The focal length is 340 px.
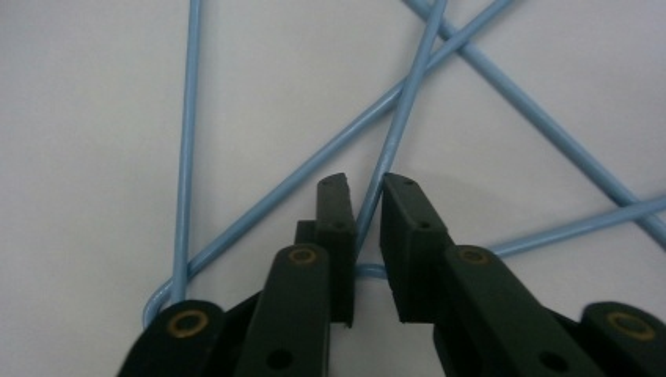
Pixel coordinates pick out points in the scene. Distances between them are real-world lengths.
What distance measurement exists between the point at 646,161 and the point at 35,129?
0.225 m

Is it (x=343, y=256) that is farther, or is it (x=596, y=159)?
(x=596, y=159)

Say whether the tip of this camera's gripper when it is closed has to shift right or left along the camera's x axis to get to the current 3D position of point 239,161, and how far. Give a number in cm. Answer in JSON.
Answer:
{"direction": "left", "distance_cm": 4.3}

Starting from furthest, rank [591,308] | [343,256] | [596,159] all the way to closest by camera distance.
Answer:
[596,159], [343,256], [591,308]

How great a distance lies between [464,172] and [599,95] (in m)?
0.056

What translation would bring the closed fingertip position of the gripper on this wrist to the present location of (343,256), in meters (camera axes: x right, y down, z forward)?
(-0.006, 0.009, -0.036)

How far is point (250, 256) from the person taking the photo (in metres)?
0.119

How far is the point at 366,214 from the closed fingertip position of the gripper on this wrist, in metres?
0.005

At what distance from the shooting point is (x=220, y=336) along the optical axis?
5.6 centimetres

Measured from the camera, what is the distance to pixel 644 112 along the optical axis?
11.8cm

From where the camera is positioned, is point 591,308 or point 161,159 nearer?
point 591,308

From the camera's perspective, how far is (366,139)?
12.4cm

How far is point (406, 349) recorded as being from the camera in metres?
0.110

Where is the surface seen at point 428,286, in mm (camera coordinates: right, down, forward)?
(20, 21, 72)

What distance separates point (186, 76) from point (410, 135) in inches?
3.51

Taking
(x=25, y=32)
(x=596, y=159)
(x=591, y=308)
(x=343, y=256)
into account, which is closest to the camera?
(x=591, y=308)

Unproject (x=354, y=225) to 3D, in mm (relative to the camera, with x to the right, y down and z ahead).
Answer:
(5, 9, 78)

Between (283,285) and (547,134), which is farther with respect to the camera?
(547,134)

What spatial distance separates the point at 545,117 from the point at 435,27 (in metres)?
0.051

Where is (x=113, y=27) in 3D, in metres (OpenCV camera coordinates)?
(-0.090, -0.066, 0.140)

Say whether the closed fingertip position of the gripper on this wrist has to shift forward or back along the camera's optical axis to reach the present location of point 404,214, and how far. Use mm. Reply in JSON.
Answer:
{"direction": "back", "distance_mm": 37}

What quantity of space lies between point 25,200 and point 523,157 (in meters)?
0.184

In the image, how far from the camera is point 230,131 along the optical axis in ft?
0.420

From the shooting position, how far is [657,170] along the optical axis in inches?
4.50

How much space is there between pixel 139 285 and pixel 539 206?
0.141m

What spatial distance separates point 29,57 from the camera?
5.50 inches

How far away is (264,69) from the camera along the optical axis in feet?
0.432
